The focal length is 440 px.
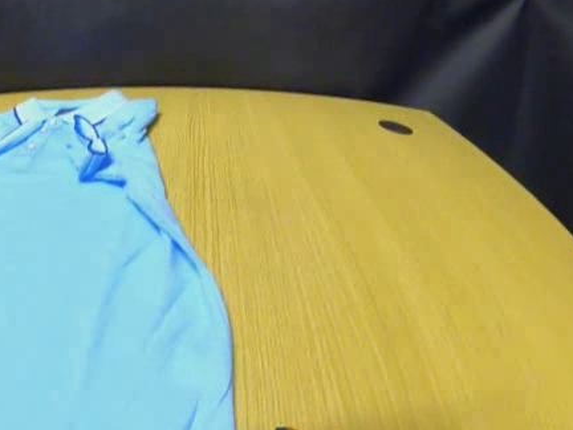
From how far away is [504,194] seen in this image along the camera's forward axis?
488 mm

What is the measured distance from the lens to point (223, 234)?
0.31 m

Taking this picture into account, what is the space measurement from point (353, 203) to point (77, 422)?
0.994ft

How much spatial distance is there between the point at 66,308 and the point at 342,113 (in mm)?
551

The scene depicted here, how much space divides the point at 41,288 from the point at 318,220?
21.9 centimetres

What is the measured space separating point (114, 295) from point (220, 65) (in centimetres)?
56.4

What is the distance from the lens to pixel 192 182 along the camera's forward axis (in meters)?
0.38

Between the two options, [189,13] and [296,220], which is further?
[189,13]

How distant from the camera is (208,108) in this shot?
58.5 centimetres

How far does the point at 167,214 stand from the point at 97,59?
488 millimetres

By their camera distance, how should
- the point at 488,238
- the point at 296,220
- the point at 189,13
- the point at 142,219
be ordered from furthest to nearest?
the point at 189,13
the point at 488,238
the point at 296,220
the point at 142,219

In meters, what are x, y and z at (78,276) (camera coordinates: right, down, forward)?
(-0.130, 0.043, 0.241)

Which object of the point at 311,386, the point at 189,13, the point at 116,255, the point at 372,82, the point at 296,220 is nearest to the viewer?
the point at 311,386

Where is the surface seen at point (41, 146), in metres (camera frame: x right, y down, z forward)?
(-0.258, -0.092, 0.400)

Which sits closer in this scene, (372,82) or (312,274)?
(312,274)

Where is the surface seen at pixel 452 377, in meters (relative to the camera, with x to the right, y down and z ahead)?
(0.106, 0.102, 0.224)

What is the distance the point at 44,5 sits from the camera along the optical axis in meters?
0.54

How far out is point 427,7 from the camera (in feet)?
2.27

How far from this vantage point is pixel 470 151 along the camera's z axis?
0.60 metres

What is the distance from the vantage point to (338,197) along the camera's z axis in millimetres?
394

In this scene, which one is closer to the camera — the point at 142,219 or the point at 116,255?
the point at 116,255

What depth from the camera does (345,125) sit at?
23.83 inches

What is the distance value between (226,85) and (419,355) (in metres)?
0.61
